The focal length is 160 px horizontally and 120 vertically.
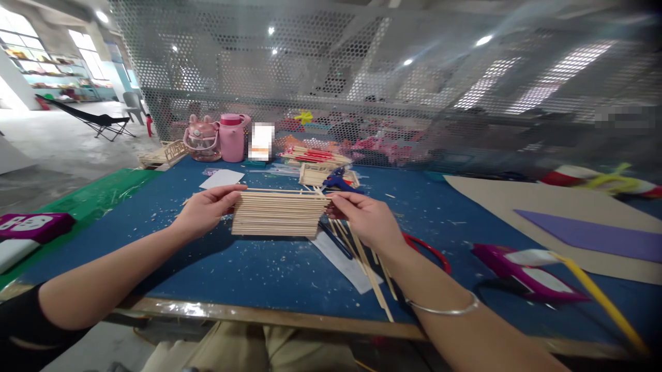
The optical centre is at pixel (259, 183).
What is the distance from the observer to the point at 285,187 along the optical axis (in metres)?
0.475

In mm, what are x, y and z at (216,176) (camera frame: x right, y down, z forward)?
(-131, -28, 497)

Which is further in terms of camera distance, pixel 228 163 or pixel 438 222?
pixel 228 163

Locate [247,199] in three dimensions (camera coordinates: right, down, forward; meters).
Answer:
(-0.020, 0.035, 0.267)

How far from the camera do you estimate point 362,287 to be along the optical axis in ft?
0.777

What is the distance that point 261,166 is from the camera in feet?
1.899

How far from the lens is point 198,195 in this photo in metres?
0.245

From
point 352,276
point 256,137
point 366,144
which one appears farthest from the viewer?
point 366,144

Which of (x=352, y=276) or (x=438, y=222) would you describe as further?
(x=438, y=222)

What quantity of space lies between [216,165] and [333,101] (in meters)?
0.459

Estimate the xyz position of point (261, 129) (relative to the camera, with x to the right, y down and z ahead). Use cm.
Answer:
(0.5, -25.5, 57.9)

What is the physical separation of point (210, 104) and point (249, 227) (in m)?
0.522

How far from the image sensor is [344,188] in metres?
0.463

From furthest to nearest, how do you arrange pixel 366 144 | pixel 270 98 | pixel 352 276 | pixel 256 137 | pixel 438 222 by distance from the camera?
pixel 366 144, pixel 256 137, pixel 270 98, pixel 438 222, pixel 352 276

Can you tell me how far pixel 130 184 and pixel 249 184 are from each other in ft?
1.066

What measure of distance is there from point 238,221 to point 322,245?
0.163 m

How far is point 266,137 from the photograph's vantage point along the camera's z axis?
57.3 cm

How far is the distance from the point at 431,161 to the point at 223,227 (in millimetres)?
837

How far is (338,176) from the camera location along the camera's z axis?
46.7 cm

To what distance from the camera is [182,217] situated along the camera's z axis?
8.84 inches

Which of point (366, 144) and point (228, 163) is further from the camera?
point (366, 144)

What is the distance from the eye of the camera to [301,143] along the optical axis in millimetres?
729

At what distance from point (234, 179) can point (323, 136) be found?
48.1cm
